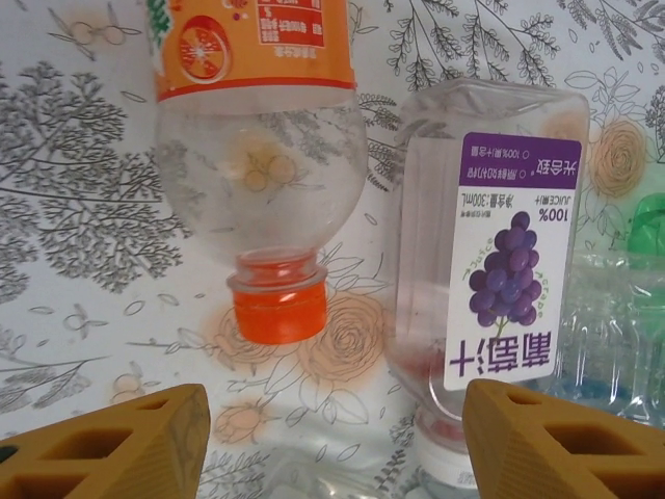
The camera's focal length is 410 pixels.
When the orange-capped bottle at <260, 177> is spotted after the grape-juice bottle at <488, 260> during a straight side-to-side glance across the photo, toward which side, right or left, is the glance moving? Answer: left
In this frame rotated by 180 degrees, is the orange-capped bottle at <260, 177> to the right or left of the grape-juice bottle at <488, 260>? Answer: right
